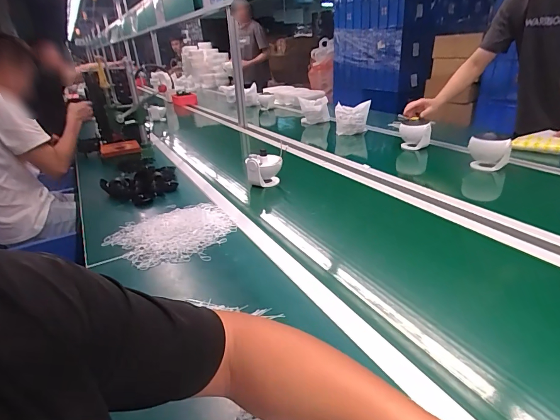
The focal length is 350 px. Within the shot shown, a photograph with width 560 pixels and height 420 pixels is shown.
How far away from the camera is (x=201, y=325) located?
0.346 m

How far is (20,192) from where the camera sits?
123.5 cm

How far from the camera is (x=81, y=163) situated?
60.15 inches

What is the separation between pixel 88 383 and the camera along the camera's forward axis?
0.822 feet

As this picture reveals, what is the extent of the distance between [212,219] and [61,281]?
2.199ft

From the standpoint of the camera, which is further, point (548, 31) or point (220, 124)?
point (220, 124)

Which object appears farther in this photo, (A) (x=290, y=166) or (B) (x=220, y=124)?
(B) (x=220, y=124)

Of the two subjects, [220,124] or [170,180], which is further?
[220,124]

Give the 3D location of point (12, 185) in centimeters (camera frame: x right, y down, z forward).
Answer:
(-92.6, -8.6, 122.7)

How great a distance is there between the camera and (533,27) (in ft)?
4.228

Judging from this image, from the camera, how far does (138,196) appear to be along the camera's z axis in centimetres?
105.9

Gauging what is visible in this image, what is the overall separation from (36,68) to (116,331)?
134.8cm

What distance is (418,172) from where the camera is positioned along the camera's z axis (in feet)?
4.911

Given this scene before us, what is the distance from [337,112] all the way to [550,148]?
2.846 ft

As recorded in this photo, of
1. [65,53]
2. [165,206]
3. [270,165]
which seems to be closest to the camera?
[165,206]

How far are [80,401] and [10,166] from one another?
130.8cm

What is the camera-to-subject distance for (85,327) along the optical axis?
0.251 meters

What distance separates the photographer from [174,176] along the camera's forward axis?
1236 millimetres

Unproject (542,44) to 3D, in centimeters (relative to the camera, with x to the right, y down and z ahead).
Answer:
(95.2, -59.8, 128.5)

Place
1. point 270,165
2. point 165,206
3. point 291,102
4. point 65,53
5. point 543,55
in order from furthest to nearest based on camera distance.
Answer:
point 291,102, point 65,53, point 543,55, point 270,165, point 165,206

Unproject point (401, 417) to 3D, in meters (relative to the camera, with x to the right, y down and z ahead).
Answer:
(0.093, 0.159, 0.272)

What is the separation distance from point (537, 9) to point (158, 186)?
1503 mm

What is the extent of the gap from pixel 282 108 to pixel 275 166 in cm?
166.2
